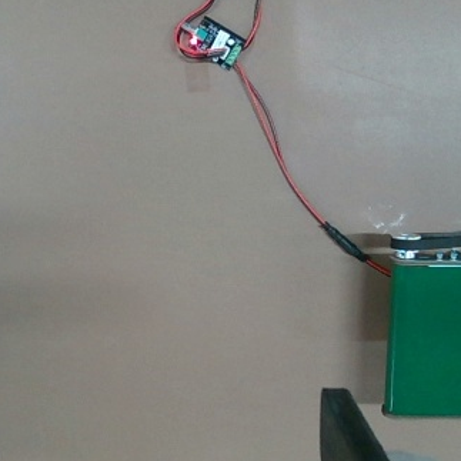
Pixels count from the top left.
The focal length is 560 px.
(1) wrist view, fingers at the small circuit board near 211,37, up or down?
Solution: up
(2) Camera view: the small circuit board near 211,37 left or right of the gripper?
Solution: right
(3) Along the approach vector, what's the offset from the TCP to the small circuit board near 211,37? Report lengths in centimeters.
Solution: 40.5
